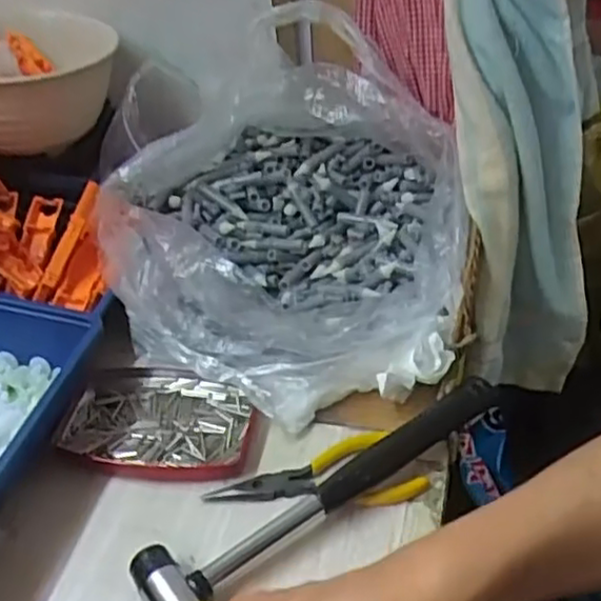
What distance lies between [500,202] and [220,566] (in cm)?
28.7

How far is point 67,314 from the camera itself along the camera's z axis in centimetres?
47.3

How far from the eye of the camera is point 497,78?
453 mm

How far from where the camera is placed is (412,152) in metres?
0.57

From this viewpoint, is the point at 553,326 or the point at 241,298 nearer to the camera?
the point at 241,298

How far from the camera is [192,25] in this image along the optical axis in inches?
25.78

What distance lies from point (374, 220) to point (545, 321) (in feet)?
0.51

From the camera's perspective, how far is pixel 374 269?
516 mm

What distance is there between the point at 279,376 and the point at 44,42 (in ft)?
1.33

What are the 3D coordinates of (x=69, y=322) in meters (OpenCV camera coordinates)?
(-0.153, 0.015, 0.474)

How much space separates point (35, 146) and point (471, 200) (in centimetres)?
35.2

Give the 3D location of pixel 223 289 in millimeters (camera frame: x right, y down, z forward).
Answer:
(-51, -7, 474)

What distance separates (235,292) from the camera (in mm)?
469

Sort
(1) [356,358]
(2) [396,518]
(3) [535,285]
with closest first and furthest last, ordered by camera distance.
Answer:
1. (2) [396,518]
2. (1) [356,358]
3. (3) [535,285]

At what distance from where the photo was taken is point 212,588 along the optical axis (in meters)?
0.36

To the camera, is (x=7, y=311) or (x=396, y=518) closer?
(x=396, y=518)

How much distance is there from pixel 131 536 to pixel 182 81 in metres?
0.39

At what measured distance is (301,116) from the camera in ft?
1.92

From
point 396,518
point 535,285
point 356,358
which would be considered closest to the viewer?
point 396,518

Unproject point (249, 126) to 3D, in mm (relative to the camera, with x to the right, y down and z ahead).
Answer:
(-44, -150, 621)

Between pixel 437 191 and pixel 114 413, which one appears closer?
pixel 114 413

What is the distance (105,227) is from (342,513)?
0.27 m

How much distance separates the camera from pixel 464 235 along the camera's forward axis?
1.615ft
